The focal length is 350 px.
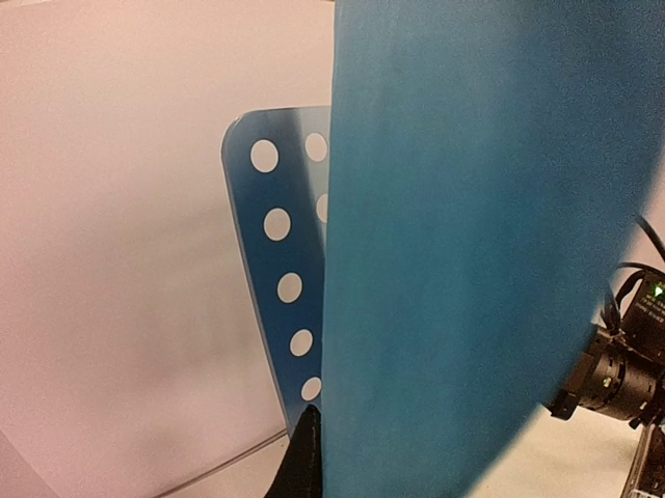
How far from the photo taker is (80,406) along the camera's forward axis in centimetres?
45.4

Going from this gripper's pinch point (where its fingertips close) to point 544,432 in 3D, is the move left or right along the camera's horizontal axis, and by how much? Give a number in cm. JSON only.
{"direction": "right", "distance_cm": 52.7}

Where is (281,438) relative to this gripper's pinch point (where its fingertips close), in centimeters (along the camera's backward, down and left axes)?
(-65.1, 40.8, 9.8)

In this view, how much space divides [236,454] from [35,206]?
2.146 feet

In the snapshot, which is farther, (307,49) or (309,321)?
(307,49)

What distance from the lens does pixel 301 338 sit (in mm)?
244

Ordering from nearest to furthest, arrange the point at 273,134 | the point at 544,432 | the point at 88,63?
the point at 273,134 → the point at 88,63 → the point at 544,432

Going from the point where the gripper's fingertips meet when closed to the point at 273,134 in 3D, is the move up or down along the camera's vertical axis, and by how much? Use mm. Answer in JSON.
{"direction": "up", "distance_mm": 121}

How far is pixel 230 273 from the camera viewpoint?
59.8 centimetres

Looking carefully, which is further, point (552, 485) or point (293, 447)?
point (552, 485)

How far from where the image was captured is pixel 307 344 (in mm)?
248

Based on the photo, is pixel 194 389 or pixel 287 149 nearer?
pixel 287 149

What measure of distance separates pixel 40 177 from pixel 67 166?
43mm

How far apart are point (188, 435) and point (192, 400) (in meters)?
0.089

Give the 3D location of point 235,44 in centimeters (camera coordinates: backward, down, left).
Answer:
(-50.0, -32.3, 14.1)

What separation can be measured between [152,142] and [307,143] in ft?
1.135

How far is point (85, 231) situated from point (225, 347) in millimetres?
327

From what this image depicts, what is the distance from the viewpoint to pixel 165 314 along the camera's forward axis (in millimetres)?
534

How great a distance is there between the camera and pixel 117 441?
1.663ft

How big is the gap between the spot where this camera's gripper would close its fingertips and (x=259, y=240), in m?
0.140

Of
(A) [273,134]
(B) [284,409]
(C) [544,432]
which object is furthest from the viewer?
(C) [544,432]

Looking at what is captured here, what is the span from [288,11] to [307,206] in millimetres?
506

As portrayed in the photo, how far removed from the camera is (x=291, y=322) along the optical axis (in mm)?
236

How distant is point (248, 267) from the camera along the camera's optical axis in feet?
0.705

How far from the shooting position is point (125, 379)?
50.3 cm

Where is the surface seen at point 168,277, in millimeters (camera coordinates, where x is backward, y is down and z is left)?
(-527, 55, 245)

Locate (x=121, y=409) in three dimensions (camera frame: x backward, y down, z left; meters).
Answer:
(-0.504, 0.292, 0.354)
